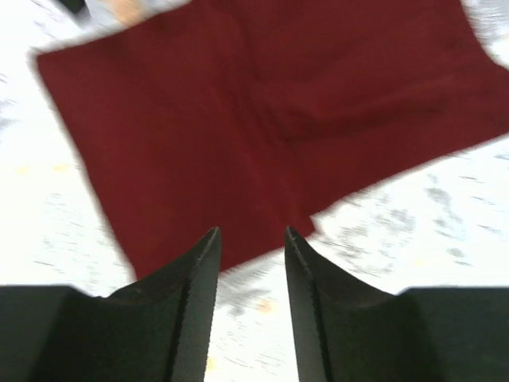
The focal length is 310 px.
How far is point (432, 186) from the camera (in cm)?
31.4
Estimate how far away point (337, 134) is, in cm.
30.0
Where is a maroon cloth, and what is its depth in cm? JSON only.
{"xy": [235, 115], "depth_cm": 29.8}
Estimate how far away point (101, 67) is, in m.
0.30
